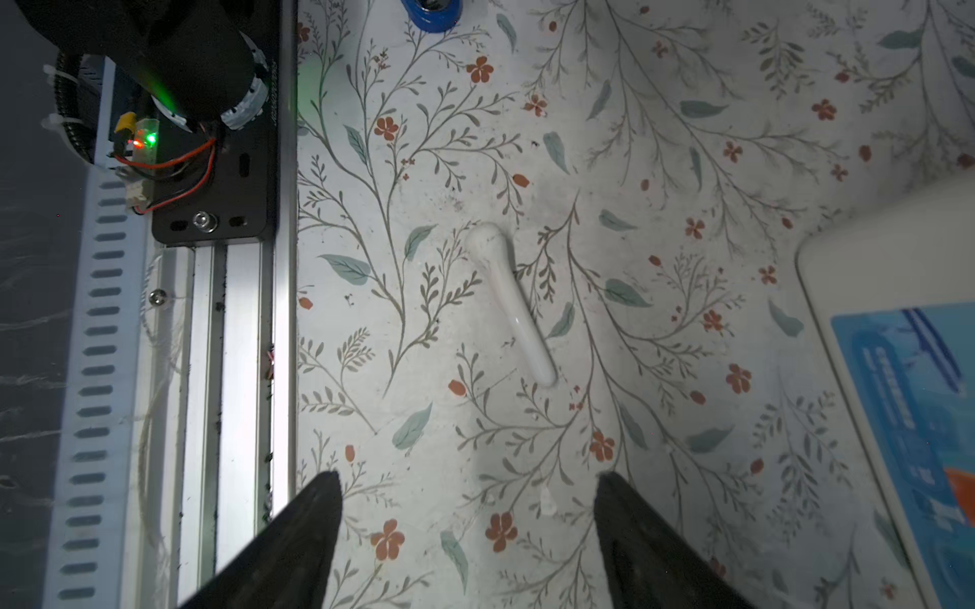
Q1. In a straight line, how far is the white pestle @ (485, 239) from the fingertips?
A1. 153 millimeters.

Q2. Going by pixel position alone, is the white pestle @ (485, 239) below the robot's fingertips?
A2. No.

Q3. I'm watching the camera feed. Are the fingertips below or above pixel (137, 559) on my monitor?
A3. Above.

